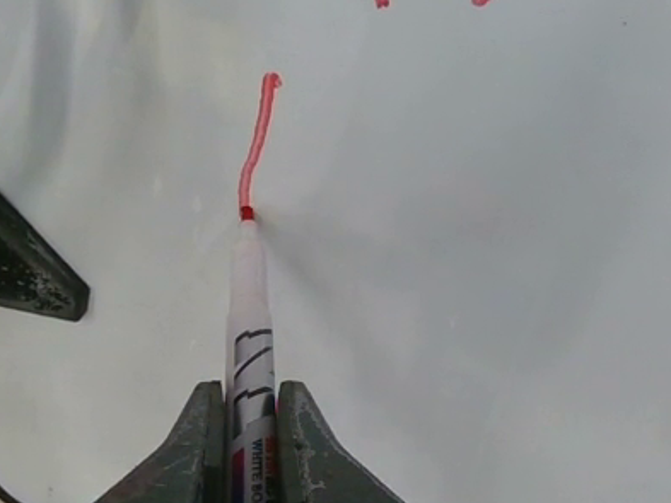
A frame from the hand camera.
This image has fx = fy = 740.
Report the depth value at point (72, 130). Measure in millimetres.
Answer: 177 mm
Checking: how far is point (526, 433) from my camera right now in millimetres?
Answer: 210 mm
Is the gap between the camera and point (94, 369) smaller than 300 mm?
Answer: yes
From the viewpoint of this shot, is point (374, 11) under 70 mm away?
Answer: no
